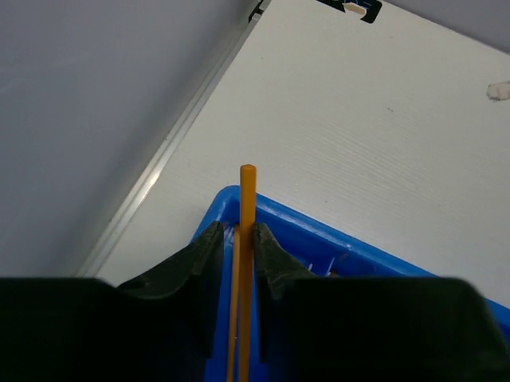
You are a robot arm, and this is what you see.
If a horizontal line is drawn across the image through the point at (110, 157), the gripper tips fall below it.
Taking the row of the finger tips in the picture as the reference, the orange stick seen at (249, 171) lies above it.
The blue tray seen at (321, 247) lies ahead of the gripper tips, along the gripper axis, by 2.8 cm.
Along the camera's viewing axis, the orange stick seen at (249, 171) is 12.1 cm out.
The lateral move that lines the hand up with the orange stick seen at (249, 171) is 0.5 cm right.
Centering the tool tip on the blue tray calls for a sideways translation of 5.6 cm right.
